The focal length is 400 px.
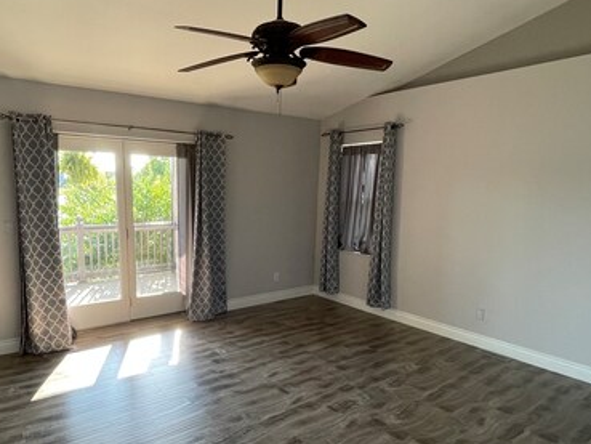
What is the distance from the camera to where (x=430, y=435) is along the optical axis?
2634mm

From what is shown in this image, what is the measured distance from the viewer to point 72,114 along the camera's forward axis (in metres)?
3.82

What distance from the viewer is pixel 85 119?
3898 millimetres

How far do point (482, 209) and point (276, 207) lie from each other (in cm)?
247

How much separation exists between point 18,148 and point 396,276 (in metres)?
4.21

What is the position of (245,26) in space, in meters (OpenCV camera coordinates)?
(-0.43, -1.54, 3.36)

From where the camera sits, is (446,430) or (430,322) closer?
(446,430)

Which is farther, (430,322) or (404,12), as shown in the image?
(430,322)

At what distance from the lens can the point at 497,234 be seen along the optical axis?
4.19m

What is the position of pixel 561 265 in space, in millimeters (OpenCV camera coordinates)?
(2308, 413, 3798)

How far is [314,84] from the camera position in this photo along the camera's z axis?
183 inches

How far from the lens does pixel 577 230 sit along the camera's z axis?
12.2 ft

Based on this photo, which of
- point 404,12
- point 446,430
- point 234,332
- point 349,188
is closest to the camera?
point 446,430

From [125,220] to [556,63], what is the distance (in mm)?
4321

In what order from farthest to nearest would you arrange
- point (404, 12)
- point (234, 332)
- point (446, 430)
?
point (234, 332), point (404, 12), point (446, 430)

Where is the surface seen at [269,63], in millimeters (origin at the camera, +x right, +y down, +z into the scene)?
(-149, -795, 2143)

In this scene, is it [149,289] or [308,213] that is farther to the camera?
[308,213]

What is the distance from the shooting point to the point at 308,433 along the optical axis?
8.37ft

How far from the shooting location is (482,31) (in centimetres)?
416

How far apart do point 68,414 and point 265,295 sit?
316 centimetres

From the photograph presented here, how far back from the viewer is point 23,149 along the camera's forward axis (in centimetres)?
343

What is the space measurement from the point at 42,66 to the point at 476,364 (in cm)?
468

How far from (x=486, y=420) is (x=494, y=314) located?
5.06 feet
